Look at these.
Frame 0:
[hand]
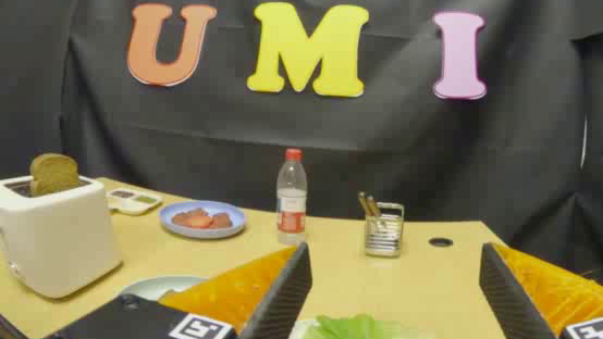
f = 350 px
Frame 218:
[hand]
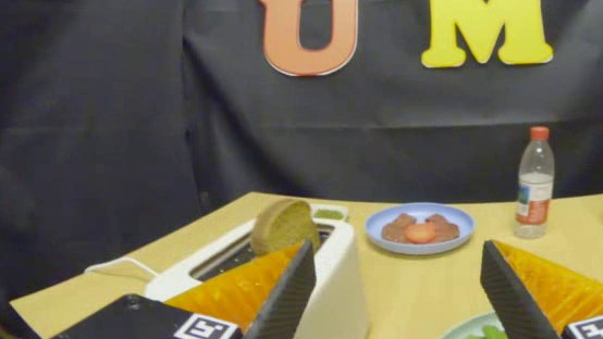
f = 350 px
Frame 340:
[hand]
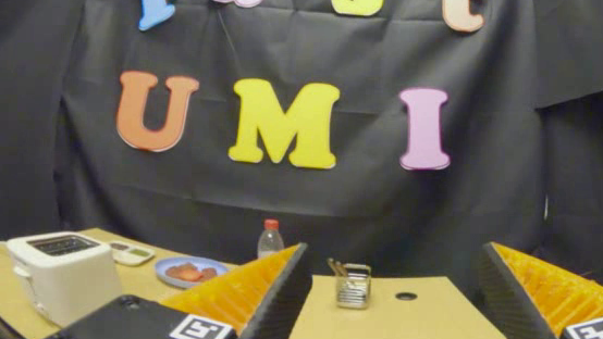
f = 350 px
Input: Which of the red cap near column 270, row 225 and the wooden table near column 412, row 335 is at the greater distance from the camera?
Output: The red cap
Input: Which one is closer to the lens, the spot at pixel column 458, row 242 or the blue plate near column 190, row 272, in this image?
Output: The blue plate near column 190, row 272
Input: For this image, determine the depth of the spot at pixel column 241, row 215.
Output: 115.3 centimeters
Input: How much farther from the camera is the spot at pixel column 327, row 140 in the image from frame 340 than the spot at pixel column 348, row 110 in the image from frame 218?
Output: 22.7 centimeters
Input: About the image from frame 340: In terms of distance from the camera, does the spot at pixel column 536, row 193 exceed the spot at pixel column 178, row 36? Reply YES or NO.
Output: NO
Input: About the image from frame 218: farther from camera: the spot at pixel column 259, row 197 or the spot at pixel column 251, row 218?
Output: The spot at pixel column 259, row 197
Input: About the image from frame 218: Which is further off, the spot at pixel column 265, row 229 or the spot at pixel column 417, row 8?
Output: The spot at pixel column 417, row 8
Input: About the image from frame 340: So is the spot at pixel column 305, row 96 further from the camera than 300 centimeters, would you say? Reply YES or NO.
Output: NO
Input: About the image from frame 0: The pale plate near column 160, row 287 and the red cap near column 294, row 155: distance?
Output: 42.1 centimeters
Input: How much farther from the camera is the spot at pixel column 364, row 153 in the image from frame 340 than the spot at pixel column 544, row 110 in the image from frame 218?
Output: 39.1 centimeters
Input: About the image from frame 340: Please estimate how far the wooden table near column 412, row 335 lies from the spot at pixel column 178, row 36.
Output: 126.3 centimeters
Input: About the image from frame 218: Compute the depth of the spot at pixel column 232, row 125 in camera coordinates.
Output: 102.2 centimeters
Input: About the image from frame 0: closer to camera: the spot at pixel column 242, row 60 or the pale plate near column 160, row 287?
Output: The pale plate near column 160, row 287
